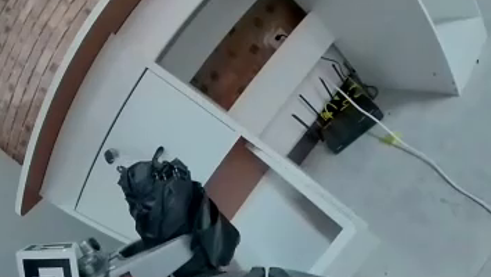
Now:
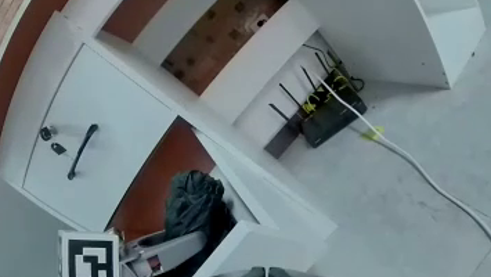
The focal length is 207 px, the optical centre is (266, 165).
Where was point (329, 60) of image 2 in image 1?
[345, 70]
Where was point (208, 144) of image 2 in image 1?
[266, 159]
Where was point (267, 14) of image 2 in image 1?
[284, 29]
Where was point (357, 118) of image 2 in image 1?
[376, 124]
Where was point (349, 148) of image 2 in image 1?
[371, 153]
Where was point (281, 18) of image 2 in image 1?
[301, 33]
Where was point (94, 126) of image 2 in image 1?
[161, 148]
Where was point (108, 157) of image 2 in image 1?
hidden
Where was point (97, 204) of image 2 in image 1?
hidden
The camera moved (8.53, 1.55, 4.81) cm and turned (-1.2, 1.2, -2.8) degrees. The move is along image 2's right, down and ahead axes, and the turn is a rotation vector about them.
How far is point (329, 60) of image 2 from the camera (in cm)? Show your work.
Match in image 1: (345, 70)
Lens distortion: too large to triangulate
Estimated depth ~ 82.3 cm
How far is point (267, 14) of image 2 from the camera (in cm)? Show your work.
Match in image 1: (284, 29)
Lens distortion: too large to triangulate
Estimated depth ~ 74.6 cm
